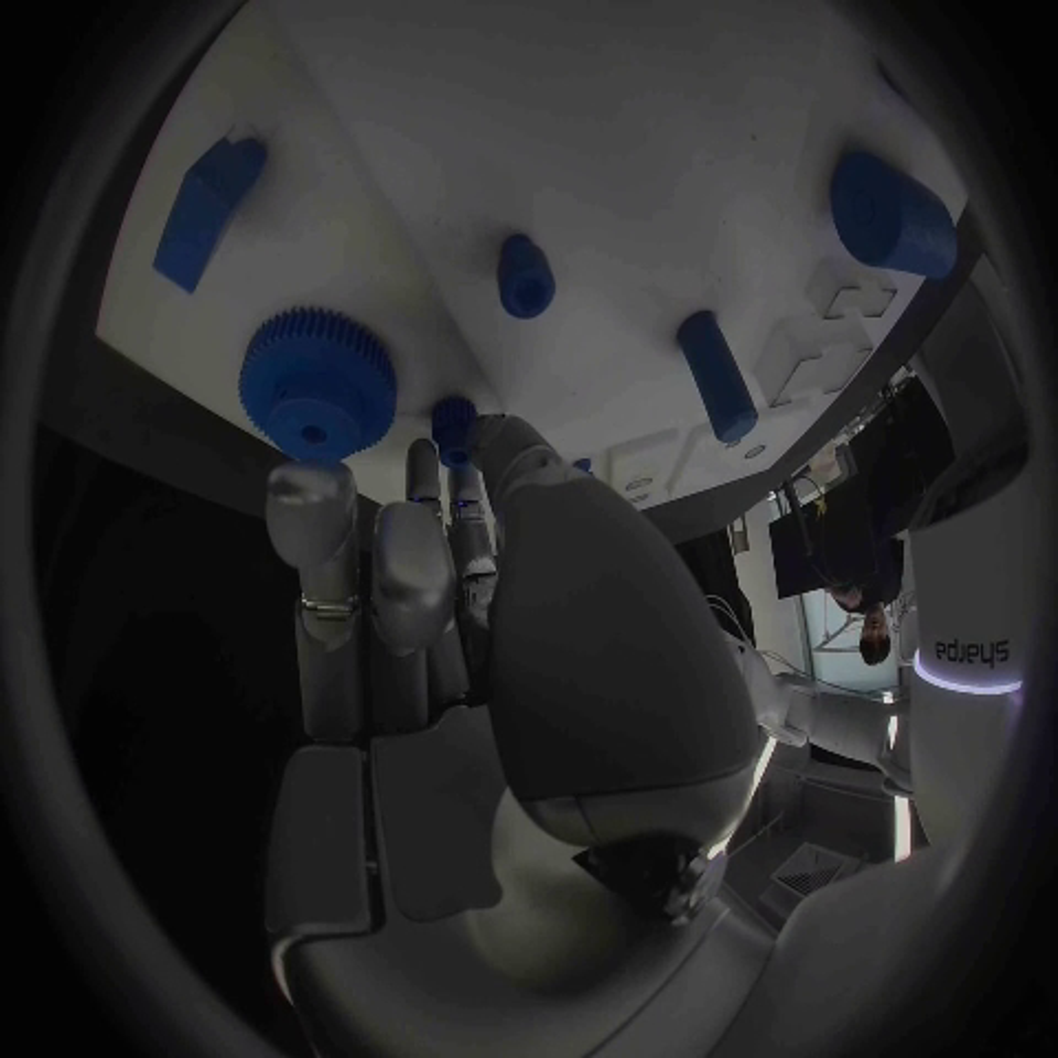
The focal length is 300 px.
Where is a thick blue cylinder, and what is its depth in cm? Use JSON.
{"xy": [721, 386], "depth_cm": 8.2}
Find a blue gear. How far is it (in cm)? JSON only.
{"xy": [318, 384], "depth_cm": 8.0}
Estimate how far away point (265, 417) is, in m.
0.085
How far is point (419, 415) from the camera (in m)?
0.133
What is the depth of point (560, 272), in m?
0.071
